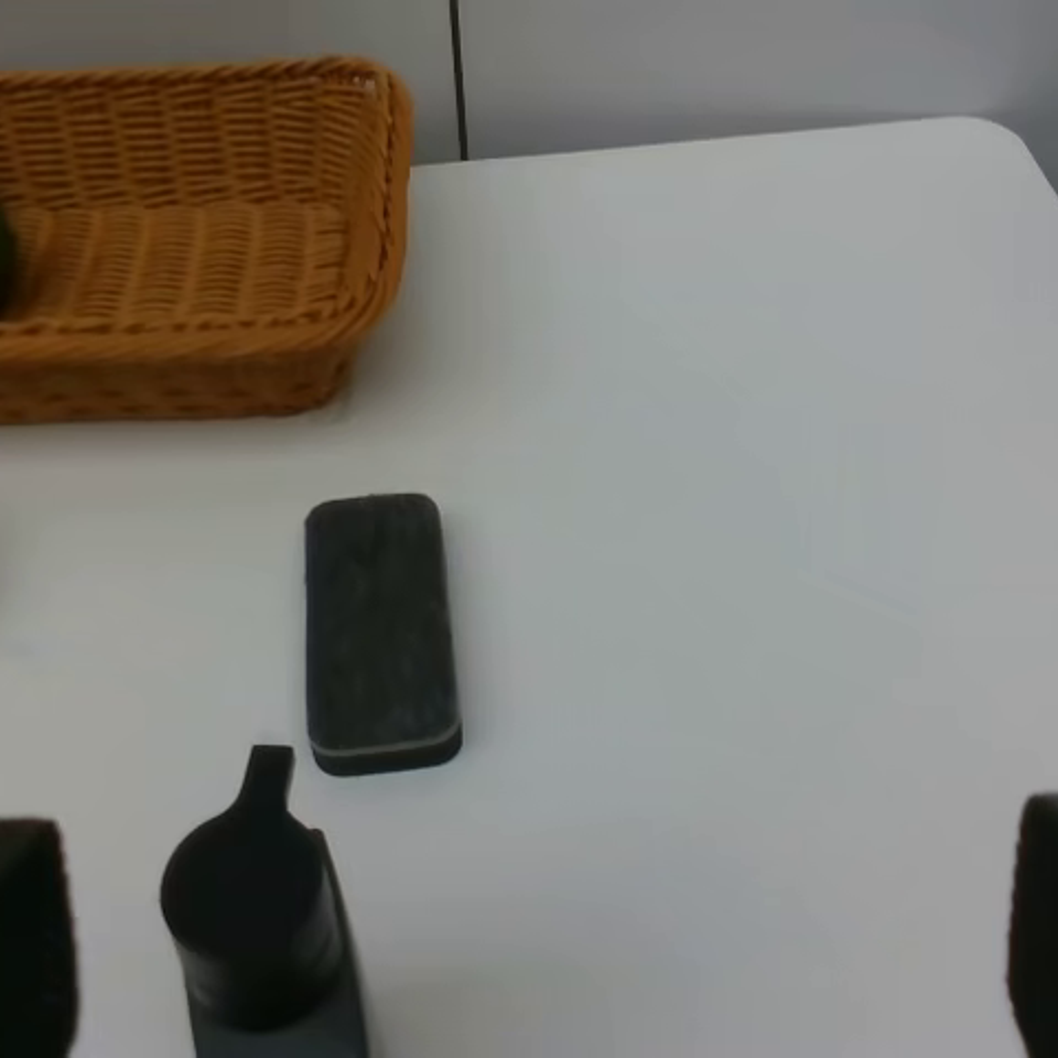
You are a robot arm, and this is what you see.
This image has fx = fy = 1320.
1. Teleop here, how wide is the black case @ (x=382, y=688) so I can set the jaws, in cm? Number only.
4.8
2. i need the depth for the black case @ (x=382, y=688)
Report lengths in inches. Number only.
17.0
